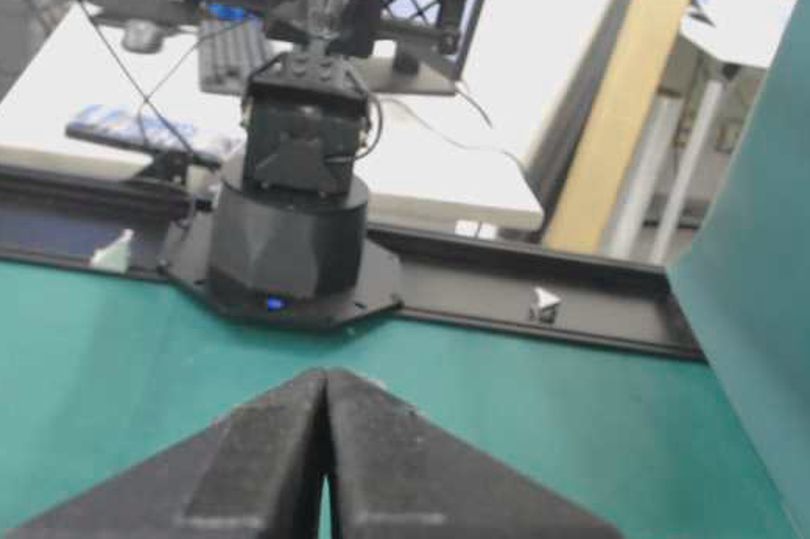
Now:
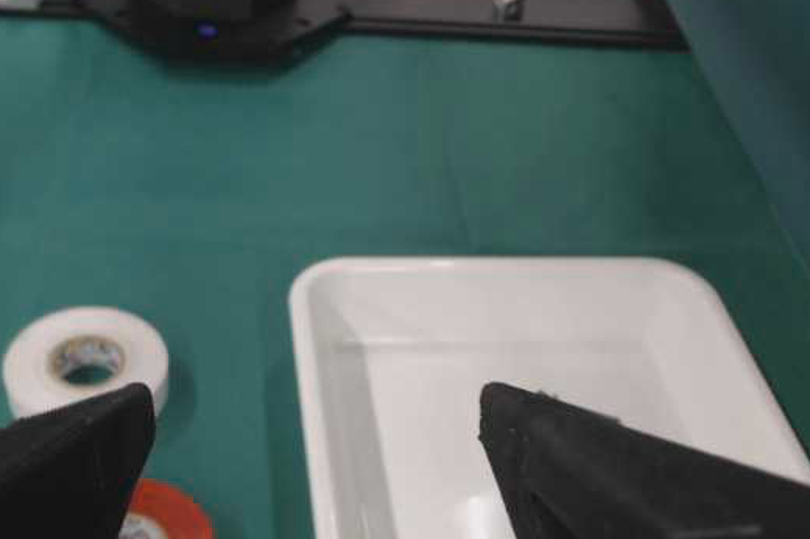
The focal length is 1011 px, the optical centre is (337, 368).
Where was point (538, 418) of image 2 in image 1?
on the gripper
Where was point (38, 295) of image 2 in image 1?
hidden
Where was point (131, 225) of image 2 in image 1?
hidden
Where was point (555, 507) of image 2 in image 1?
on the gripper
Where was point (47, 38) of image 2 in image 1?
[129, 297]
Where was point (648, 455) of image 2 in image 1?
on the gripper
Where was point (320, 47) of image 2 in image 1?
[372, 329]
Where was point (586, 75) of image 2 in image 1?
[613, 377]
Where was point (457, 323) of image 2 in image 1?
out of view
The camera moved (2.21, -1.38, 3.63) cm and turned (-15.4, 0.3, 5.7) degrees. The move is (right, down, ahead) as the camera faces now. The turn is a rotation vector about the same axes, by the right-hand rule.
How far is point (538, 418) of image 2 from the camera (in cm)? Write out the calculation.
In image 1: it moves with the camera, so can't triangulate
Estimated depth ~ 12.7 cm
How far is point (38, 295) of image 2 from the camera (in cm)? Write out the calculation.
In image 1: hidden, so can't triangulate
Estimated depth ~ 52.6 cm
